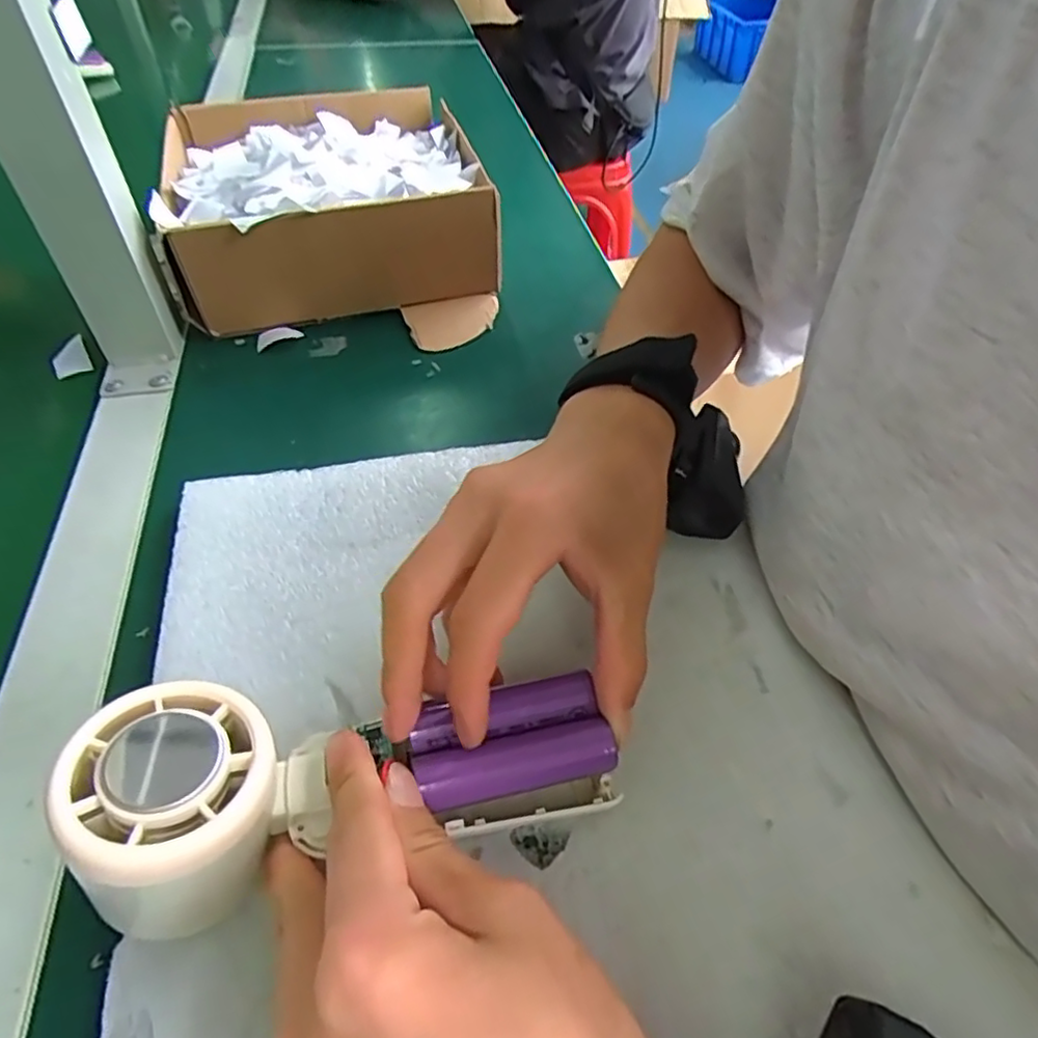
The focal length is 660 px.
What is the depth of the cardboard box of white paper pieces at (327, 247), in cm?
48.0
